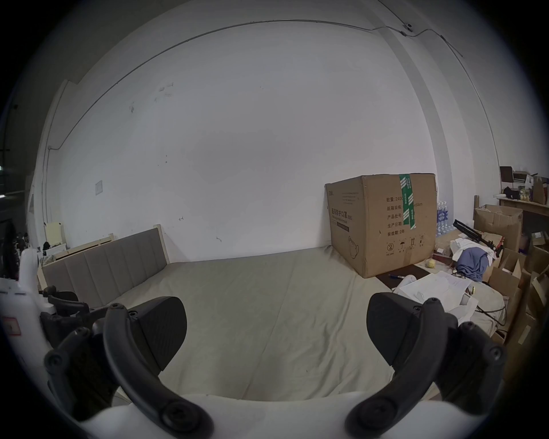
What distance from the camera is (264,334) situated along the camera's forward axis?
46.5 cm

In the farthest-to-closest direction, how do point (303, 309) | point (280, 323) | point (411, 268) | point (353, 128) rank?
1. point (353, 128)
2. point (411, 268)
3. point (303, 309)
4. point (280, 323)

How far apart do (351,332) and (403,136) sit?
1.729 m

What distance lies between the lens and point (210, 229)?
4.320ft

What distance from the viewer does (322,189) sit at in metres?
1.255

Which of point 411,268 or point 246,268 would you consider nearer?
point 411,268

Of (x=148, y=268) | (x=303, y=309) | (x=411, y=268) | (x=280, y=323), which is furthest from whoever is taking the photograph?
(x=148, y=268)

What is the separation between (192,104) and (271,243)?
1.499 m

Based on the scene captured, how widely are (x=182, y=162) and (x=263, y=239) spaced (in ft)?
3.243

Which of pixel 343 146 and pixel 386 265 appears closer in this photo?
pixel 386 265

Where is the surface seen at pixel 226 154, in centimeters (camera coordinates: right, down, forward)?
(-39.3, -53.6, 123.1)

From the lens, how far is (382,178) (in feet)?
2.061

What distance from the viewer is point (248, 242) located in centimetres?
132.3

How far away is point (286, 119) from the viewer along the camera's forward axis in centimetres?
118.0

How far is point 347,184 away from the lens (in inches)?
32.03

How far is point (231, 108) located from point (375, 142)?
1.308 metres

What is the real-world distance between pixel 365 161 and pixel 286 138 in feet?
2.279

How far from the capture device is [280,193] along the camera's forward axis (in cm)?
126.8

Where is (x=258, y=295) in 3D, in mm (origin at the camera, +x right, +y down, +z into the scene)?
(-76, 358, 716)

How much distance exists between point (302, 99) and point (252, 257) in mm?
1410

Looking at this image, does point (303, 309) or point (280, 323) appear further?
point (303, 309)

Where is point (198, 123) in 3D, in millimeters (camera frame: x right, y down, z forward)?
(-677, -864, 1192)

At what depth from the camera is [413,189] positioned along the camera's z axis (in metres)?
0.622
